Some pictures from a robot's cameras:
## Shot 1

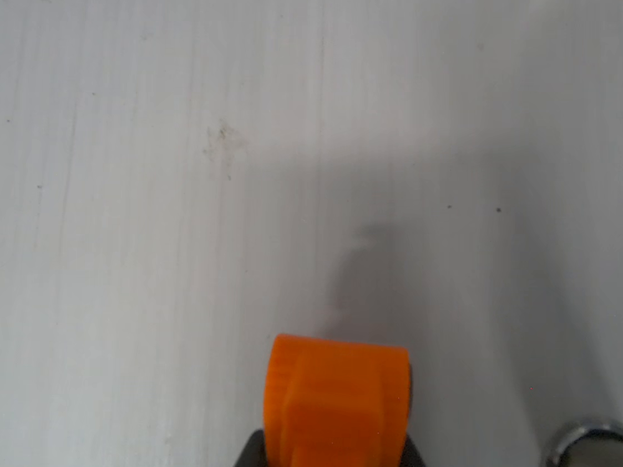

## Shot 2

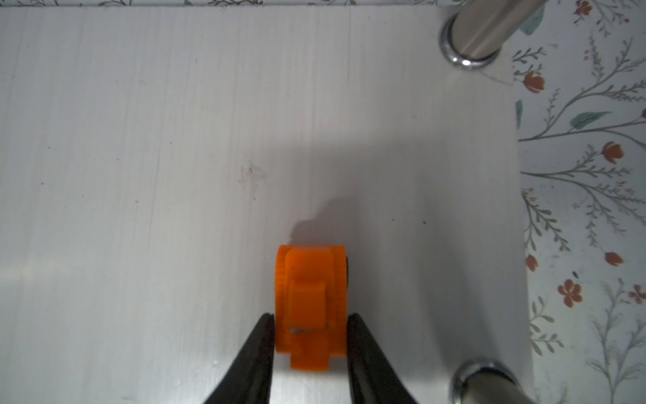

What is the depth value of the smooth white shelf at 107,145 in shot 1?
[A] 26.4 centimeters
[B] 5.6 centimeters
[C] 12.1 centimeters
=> [C] 12.1 centimeters
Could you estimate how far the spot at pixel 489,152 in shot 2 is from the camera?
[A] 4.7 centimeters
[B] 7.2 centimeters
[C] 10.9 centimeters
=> [C] 10.9 centimeters
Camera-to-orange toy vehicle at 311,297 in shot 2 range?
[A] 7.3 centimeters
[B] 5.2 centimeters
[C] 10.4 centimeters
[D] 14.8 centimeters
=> [A] 7.3 centimeters
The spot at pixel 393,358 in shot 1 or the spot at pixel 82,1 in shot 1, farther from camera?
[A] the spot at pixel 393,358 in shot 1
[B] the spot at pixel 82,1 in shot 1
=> [B] the spot at pixel 82,1 in shot 1
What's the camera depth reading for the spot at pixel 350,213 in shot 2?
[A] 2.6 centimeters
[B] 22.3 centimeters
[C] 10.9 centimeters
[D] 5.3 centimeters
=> [C] 10.9 centimeters
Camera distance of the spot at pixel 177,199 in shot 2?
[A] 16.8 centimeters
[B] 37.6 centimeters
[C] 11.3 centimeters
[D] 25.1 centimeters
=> [C] 11.3 centimeters
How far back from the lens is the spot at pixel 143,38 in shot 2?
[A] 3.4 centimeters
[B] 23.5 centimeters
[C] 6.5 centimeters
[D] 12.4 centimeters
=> [D] 12.4 centimeters
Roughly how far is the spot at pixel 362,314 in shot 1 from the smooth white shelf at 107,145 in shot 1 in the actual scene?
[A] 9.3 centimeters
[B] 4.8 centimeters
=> [A] 9.3 centimeters
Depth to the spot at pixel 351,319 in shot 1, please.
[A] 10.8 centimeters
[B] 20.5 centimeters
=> [A] 10.8 centimeters
